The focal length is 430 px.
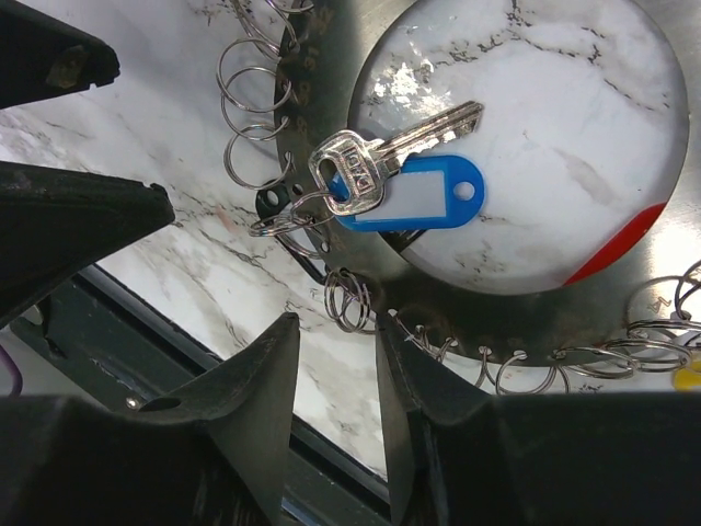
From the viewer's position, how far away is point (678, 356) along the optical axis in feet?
0.401

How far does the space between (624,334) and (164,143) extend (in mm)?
179

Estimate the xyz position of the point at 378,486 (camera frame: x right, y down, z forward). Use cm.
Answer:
(1.4, 12.4, 24.0)

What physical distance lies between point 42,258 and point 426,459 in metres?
0.102

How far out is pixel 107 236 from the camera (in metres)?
0.110

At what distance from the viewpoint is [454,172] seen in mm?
127

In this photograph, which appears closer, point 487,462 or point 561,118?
point 487,462

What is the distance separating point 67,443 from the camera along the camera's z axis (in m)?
0.035

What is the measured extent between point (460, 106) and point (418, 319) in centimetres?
7.2

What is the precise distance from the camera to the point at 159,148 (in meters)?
0.179

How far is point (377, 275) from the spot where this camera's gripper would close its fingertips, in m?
0.022

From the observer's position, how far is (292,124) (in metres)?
0.139

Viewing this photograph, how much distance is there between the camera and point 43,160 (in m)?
0.221

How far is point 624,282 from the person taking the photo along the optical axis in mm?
117

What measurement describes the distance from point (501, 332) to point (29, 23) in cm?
16.4

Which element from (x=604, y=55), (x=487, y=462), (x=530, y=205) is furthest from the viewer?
(x=530, y=205)

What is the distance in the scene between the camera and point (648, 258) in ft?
0.365

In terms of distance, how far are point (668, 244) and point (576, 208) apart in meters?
0.023

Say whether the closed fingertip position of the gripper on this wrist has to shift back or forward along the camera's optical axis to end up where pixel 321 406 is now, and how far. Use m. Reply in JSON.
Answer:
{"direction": "forward", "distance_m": 0.071}

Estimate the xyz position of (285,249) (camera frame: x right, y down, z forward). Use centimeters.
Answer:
(-2.8, -0.7, 17.6)

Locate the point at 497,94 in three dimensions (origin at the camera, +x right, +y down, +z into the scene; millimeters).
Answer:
(38, -45, 113)

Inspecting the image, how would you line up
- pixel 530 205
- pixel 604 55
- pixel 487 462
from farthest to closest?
pixel 530 205 > pixel 604 55 > pixel 487 462

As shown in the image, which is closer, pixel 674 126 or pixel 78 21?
pixel 674 126

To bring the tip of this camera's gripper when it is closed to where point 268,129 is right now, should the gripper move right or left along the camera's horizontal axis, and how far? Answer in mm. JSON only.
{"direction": "left", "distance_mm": 23}

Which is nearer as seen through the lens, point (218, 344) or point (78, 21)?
point (78, 21)

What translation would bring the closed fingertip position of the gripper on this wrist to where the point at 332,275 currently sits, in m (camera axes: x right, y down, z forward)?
(-0.002, -0.016, 0.015)

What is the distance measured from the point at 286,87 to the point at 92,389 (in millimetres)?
323
